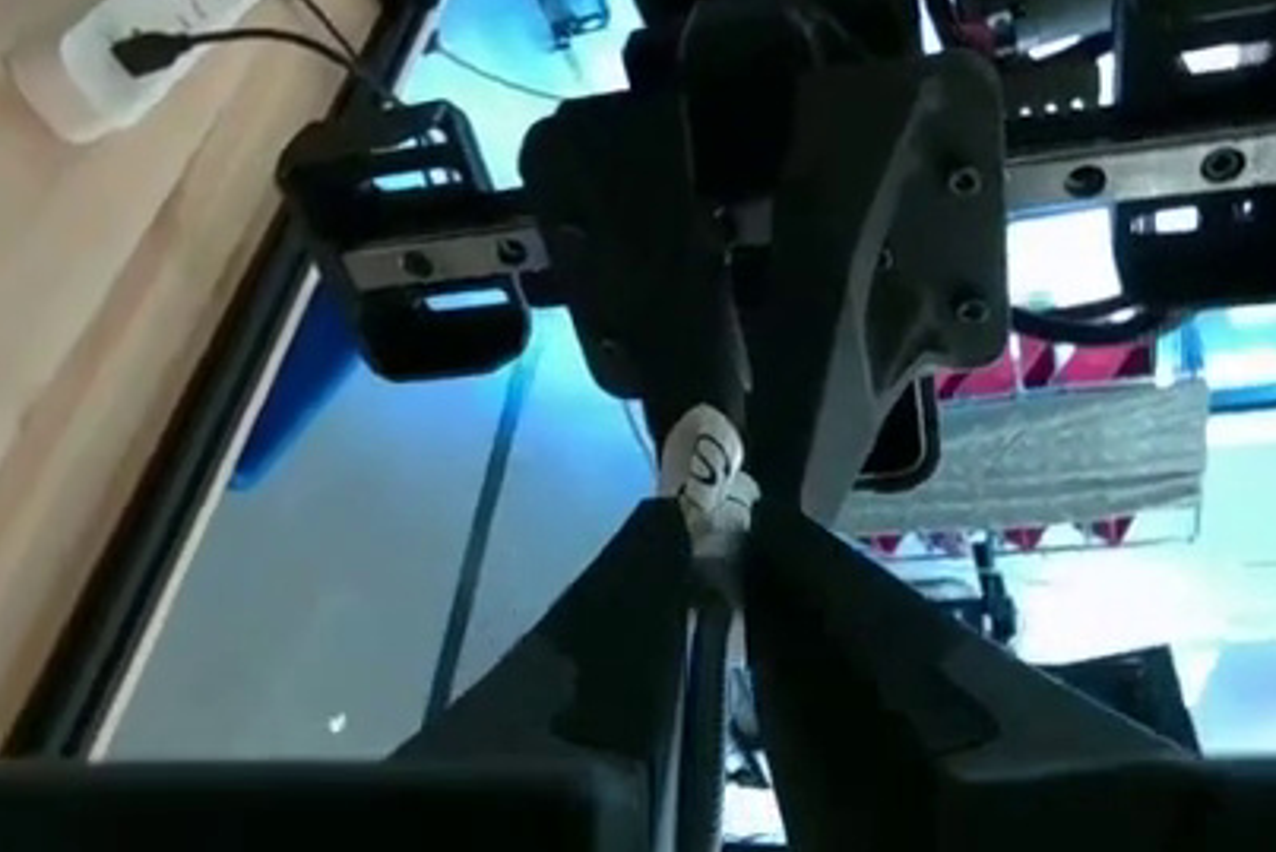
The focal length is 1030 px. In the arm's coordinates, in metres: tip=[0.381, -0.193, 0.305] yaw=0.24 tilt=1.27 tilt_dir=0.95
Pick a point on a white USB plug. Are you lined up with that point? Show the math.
White USB plug: pixel (701, 467)
Where the gripper would land if lowered straight down: left of the picture
Gap right in the picture ≈ -0.002 m
Gap up in the picture ≈ 0.008 m
Picture right, in the arm's axes = (cos(yaw), sin(yaw)) = (cos(0.24), sin(0.24)) = (0.971, 0.238)
Picture up, in the arm's axes = (-sin(yaw), cos(yaw)) = (-0.238, 0.971)
Move = gap right × picture right + gap up × picture up = -0.002 × (0.971, 0.238) + 0.008 × (-0.238, 0.971) = (-0.004, 0.007) m
Goal = tip + move = (0.381, -0.193) + (-0.004, 0.007) = (0.377, -0.186) m
Distance to move = √((-0.004)² + 0.007²) = 0.008 m
Lined up (within 0.02 m)? 0.008 < 0.02, so yes
